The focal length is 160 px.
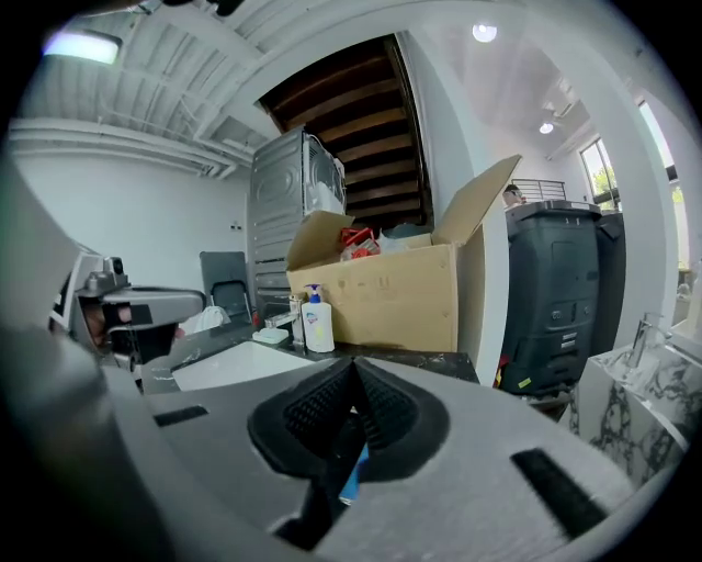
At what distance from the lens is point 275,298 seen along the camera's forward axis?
3.145 ft

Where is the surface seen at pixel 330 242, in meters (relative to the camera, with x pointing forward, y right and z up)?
(0.807, -0.109, 0.173)

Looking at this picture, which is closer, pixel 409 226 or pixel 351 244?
pixel 351 244

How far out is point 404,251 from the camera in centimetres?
36.6

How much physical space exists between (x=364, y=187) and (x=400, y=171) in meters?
0.54

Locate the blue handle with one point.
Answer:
(354, 478)

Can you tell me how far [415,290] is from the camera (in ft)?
1.25

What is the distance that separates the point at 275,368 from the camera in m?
0.37

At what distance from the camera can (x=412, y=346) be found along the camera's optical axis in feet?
1.38

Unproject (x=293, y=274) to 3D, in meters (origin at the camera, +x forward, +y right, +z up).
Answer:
(0.548, -0.203, 0.006)

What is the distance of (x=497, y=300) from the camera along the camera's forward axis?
0.47 meters

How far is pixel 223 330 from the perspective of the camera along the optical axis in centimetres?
59.9

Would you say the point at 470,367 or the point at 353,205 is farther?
the point at 353,205

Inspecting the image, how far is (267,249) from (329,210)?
0.46 m

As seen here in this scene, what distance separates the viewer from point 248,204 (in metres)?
2.34

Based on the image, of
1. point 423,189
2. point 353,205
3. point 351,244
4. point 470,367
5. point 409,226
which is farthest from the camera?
point 353,205

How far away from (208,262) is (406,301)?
2.28 metres

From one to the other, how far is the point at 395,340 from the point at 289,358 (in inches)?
12.02
